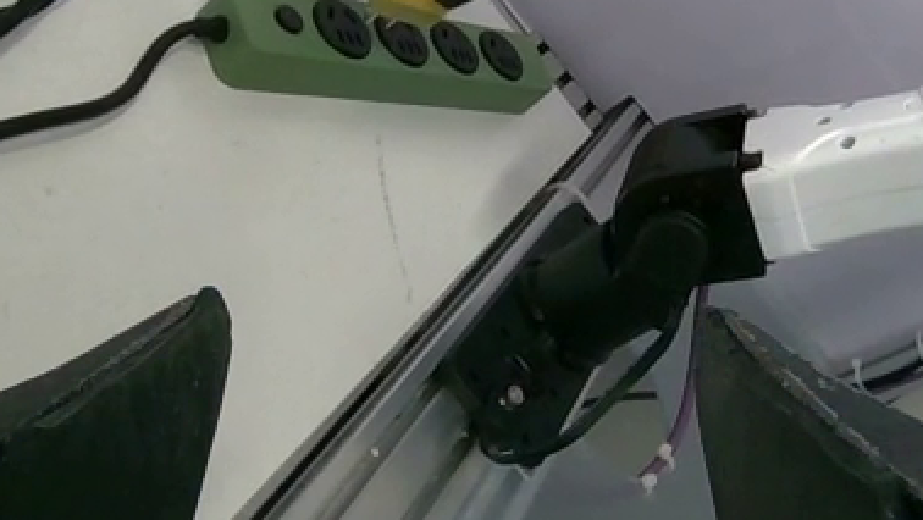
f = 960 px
Query: Assuming the gripper stays put, which way should the green power strip at (296,42) be moved to align with it? Pick left or right.
1: left
2: right
Result: 2
Query: Will moving the gripper forward by 20 cm undershoot the green power strip at (296,42) at the fingertips?
1: Yes
2: No
Result: 1
